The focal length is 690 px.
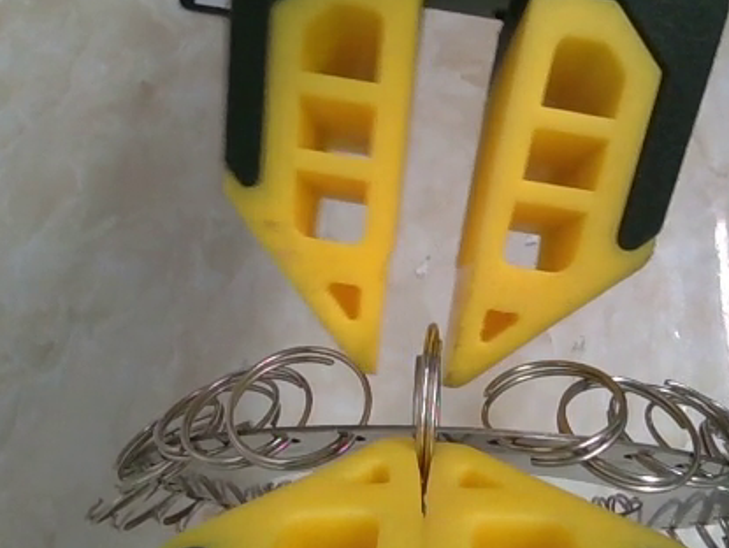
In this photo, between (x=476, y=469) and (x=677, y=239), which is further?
(x=677, y=239)

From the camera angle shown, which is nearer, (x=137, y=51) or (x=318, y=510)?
(x=318, y=510)

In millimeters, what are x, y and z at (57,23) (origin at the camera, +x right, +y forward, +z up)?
(-186, 423, 152)

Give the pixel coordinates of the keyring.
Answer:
(341,438)

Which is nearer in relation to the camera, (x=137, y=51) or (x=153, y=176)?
(x=153, y=176)

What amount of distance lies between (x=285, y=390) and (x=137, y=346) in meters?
0.076

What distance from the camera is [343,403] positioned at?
315mm

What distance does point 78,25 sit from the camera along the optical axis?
16.57 inches

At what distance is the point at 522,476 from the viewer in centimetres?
8.1

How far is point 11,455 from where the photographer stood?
328mm

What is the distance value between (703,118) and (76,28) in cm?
36.4

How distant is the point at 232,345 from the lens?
33.2 centimetres

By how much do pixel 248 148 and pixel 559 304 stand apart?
0.052m

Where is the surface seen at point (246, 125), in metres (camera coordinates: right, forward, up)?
(-0.017, 0.099, 0.021)

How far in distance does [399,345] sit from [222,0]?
239 millimetres

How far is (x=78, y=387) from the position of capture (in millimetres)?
335

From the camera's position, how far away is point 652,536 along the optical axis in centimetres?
6.7

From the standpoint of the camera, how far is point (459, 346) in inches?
4.18
